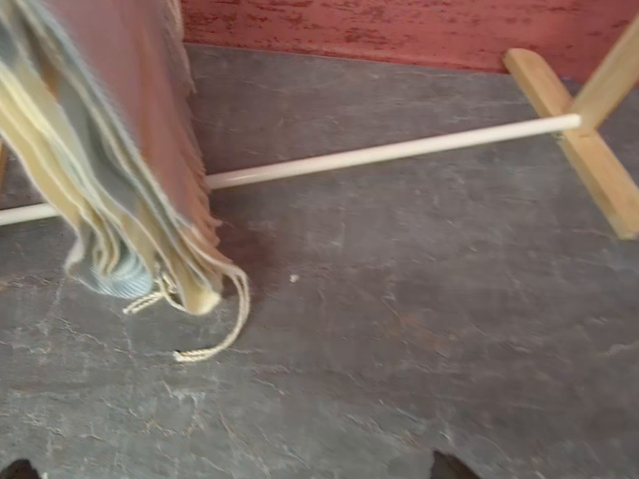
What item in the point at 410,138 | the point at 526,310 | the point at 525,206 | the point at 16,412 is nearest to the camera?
the point at 16,412

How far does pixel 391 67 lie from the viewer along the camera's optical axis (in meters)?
0.506

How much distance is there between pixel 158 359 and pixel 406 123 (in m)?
0.334

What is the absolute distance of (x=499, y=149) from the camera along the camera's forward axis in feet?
1.497

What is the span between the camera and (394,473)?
11.65 inches

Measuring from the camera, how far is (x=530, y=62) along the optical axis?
504mm

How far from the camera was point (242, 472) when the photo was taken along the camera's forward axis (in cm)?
28.0

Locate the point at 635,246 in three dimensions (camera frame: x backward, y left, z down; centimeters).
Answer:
(-41.3, -25.5, 0.6)

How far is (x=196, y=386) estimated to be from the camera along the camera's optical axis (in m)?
0.303

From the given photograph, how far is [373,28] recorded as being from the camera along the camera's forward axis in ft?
1.680

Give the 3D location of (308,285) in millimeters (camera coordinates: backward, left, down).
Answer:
(-359, 12, 37)

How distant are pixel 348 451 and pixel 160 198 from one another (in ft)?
0.692

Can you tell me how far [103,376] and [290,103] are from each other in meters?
0.327

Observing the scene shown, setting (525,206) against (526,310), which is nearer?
(526,310)

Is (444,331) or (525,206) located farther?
(525,206)

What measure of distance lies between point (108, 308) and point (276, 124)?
0.252 m

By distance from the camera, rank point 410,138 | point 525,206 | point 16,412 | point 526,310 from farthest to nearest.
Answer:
point 410,138, point 525,206, point 526,310, point 16,412

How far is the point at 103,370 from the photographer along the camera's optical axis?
0.298 m

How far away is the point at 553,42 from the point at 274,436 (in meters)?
0.482

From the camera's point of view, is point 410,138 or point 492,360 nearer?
point 492,360

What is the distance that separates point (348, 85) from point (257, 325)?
28.6 cm

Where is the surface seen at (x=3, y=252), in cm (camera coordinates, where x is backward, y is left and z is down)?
(-33.7, 30.2, 1.1)

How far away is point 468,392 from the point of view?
0.331 meters
